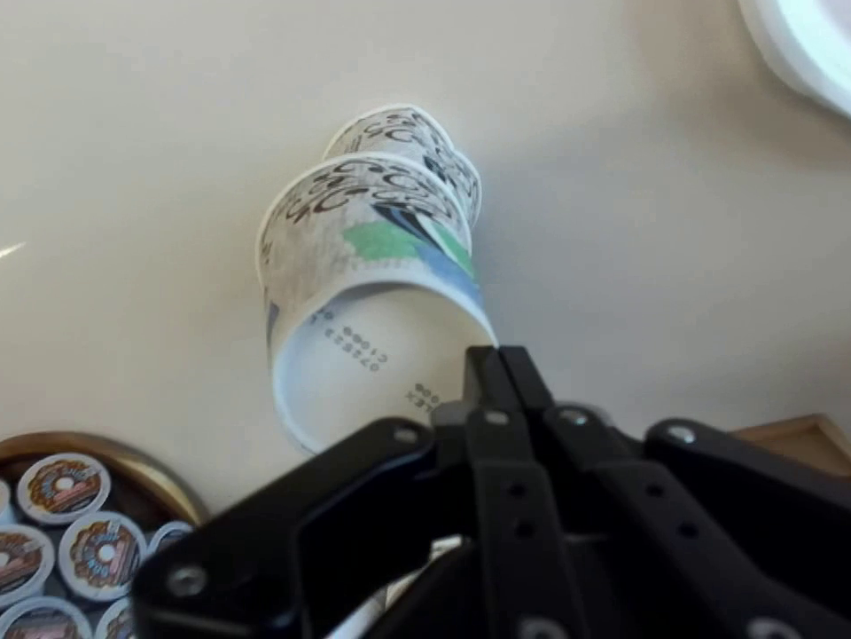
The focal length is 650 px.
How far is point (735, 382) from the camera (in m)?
0.376
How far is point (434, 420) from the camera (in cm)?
14.1
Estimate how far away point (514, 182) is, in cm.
33.9
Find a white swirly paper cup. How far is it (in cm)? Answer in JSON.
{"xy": [394, 130], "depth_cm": 29.8}
